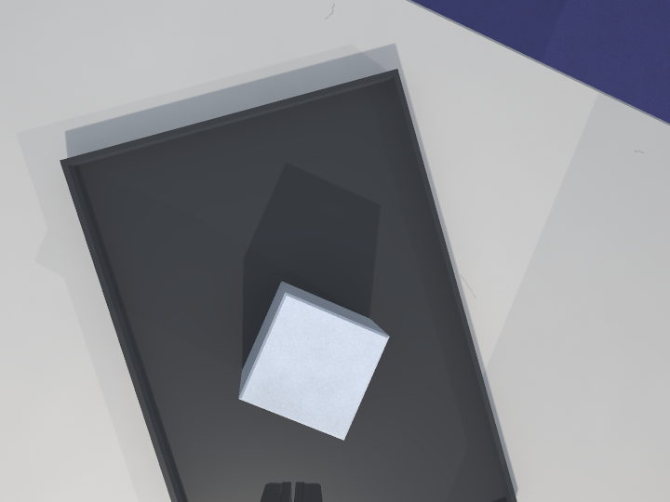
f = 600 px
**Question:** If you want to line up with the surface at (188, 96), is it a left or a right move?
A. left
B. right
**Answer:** A. left

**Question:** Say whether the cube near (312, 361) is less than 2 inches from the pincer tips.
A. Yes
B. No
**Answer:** B. No

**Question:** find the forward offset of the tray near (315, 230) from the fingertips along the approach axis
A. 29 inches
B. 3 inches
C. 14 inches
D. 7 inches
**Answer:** D. 7 inches

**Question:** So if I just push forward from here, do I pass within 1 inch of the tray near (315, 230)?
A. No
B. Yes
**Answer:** B. Yes

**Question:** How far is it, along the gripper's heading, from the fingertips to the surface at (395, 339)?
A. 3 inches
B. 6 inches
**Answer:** B. 6 inches

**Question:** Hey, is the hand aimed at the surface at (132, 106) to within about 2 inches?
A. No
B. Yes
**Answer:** A. No

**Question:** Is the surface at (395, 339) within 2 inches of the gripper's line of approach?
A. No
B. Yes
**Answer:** A. No

